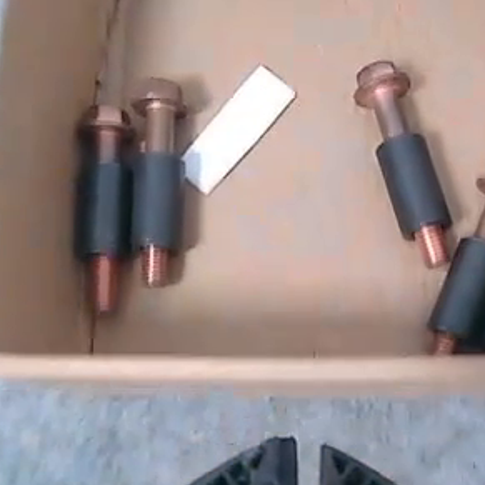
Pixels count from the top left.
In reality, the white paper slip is 0.019 m wide.
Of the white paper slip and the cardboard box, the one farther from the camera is the white paper slip.
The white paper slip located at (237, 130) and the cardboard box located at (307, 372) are 0.126 m apart.
